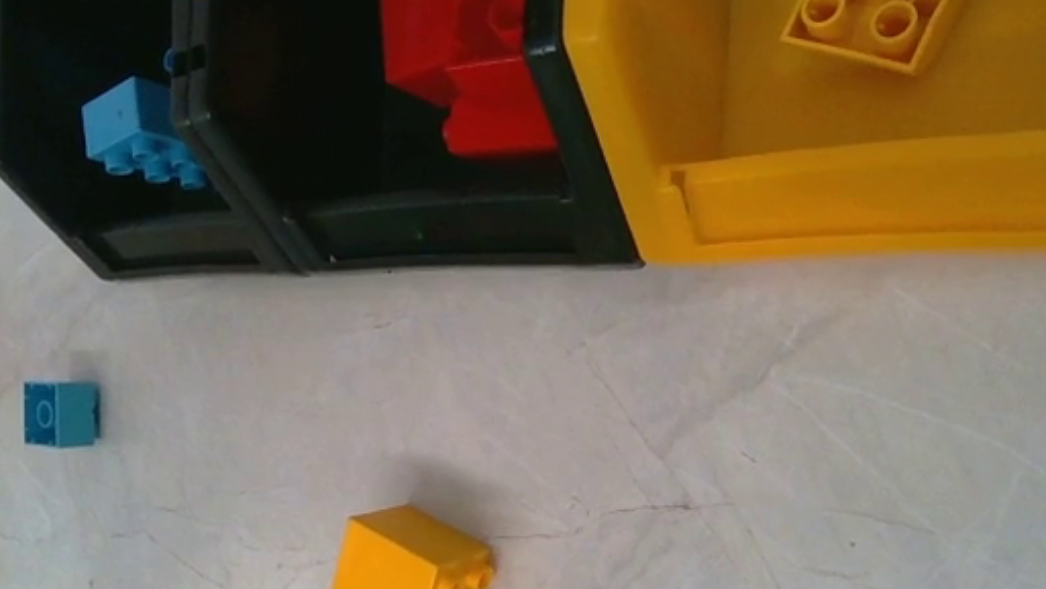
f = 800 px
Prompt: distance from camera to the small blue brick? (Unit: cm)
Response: 38.0

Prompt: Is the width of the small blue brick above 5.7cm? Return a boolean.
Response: False

